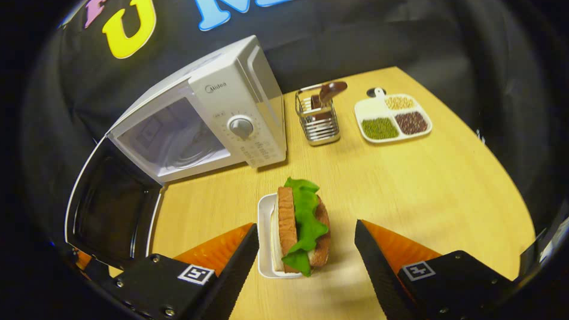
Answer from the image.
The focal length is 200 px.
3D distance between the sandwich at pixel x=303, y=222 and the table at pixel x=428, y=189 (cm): 22.1
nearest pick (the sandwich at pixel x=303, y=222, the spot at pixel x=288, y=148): sandwich at pixel x=303, y=222
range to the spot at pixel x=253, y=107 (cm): 28.6
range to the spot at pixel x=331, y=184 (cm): 32.4
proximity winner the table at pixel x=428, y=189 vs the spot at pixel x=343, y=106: table at pixel x=428, y=189
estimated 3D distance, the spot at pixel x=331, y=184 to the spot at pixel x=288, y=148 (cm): 14.9
